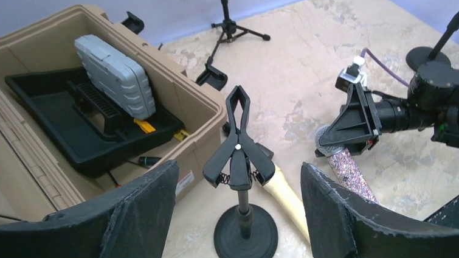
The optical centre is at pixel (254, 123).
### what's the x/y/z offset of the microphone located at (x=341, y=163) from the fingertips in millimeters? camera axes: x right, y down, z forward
155, 43, 287

